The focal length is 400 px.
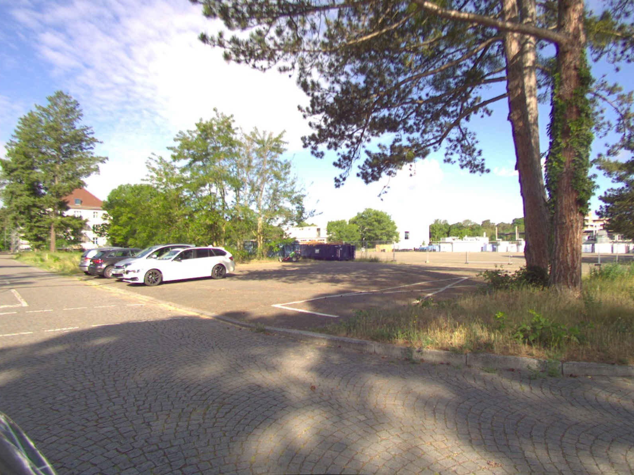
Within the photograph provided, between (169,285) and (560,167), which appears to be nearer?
(560,167)

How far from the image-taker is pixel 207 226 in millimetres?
27243

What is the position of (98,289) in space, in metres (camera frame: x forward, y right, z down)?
(15.50, -8.45, 1.94)

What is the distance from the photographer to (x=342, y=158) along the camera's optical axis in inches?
563

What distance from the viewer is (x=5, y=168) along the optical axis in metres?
69.8

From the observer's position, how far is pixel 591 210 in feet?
29.7

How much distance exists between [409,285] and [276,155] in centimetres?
1888

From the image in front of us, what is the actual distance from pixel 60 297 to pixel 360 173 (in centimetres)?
1077

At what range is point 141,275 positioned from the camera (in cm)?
1527

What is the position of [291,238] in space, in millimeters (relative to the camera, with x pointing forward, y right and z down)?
(30672, -1959, 93)

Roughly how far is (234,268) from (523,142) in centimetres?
1271

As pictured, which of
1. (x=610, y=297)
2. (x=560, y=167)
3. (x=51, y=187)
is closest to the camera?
(x=610, y=297)

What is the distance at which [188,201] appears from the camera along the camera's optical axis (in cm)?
2622

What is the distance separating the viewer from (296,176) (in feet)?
107

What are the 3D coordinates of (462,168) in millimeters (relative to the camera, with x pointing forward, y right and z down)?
(16856, 6266, -2910)

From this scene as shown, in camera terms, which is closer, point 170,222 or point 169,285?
point 169,285

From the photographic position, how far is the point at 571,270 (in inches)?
354

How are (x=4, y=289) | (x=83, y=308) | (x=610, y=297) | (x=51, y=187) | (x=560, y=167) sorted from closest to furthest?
(x=610, y=297) → (x=560, y=167) → (x=83, y=308) → (x=4, y=289) → (x=51, y=187)

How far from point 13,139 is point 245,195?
69313 mm

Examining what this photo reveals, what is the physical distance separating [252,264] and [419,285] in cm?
1696

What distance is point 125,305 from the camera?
10657 mm

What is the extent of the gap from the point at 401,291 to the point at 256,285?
534 centimetres
